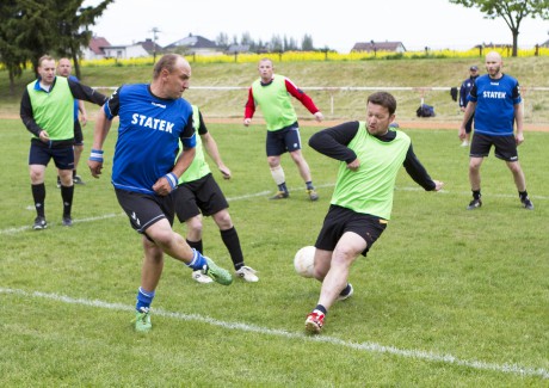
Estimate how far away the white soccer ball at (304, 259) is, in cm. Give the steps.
Edges: (307, 245), (307, 278)
Physical span: about 27.2 cm
Span in pixels = 278 - 245 = 33 px
Focal length: about 760 px
Distance from the camera = focal length * physical span / span in pixels = 760 * 27.2 / 33 = 626.4 cm
